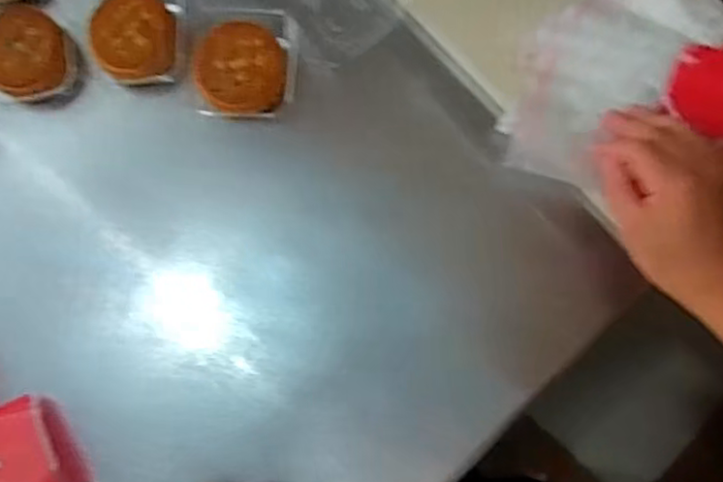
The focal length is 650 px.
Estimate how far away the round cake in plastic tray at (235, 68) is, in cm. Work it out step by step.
Opposite edges: (190, 67), (294, 67)
Actual size ≈ 8.0 cm
Apparent size = 294 - 190 = 104 px
Distance = focal length · actual size / apparent size = 650 · 8.0 / 104 = 50.0 cm
